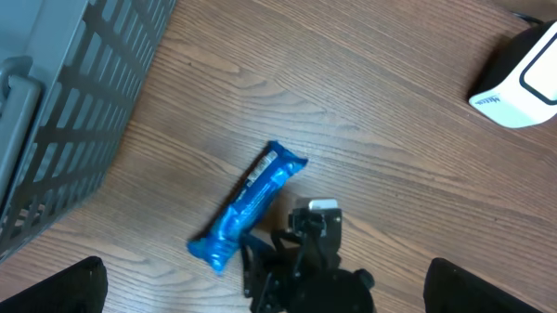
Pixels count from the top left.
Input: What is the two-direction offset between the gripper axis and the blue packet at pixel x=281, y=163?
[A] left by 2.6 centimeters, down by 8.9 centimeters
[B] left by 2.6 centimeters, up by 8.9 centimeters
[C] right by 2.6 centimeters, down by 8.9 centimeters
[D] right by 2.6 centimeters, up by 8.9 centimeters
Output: C
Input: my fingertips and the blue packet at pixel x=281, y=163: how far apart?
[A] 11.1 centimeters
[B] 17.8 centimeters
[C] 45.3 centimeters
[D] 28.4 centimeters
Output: D
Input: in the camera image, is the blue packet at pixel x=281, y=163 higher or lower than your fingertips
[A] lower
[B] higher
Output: B
